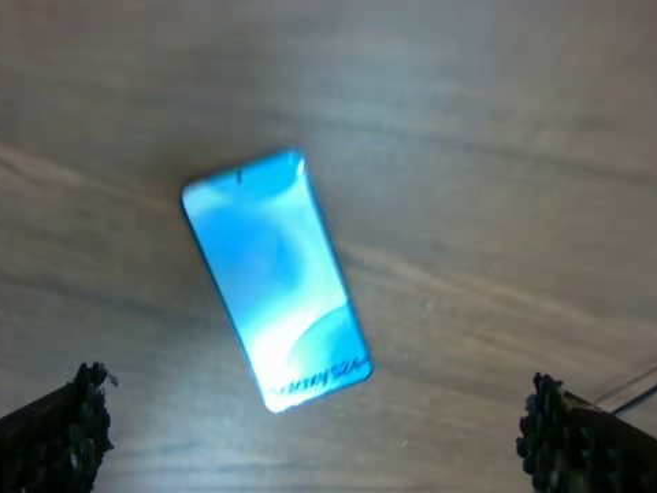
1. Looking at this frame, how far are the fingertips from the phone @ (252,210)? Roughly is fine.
0.17 m.
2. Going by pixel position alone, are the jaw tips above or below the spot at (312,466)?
Above.
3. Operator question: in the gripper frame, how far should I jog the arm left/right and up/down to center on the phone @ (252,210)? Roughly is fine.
Left 0.04 m, down 0.02 m.
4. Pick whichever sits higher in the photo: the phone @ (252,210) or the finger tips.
The phone @ (252,210).
